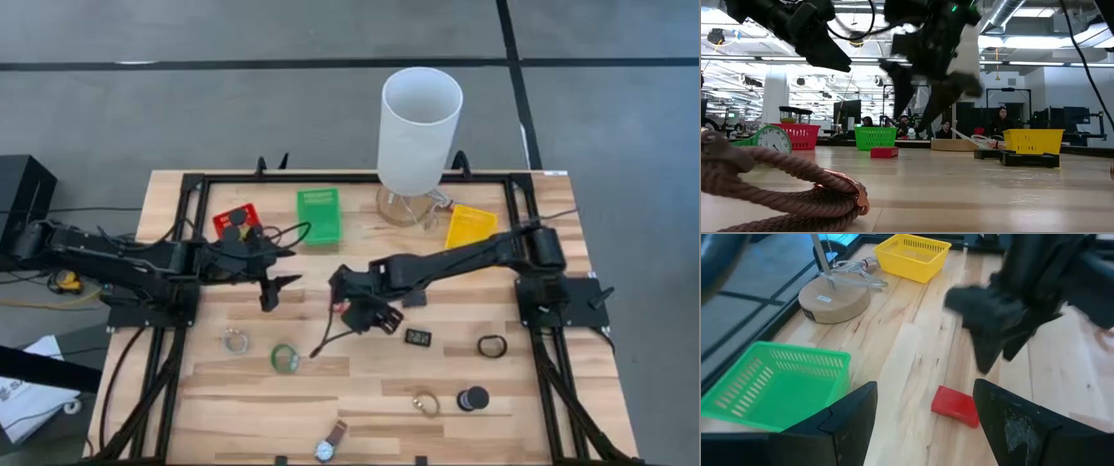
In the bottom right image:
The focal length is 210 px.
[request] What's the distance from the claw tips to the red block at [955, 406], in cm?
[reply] 17.4 centimetres.
